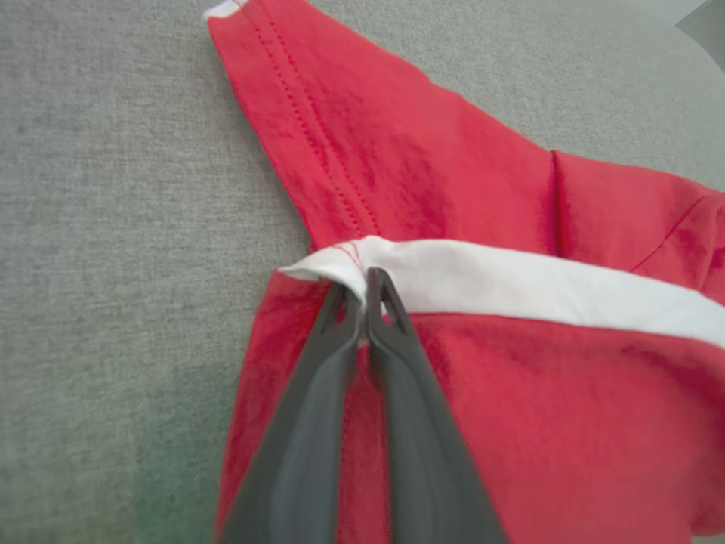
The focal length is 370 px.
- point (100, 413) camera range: 8.2 cm
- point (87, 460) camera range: 7.9 cm
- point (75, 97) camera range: 9.8 cm
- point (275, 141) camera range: 10.9 cm
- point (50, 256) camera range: 8.5 cm
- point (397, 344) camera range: 7.6 cm
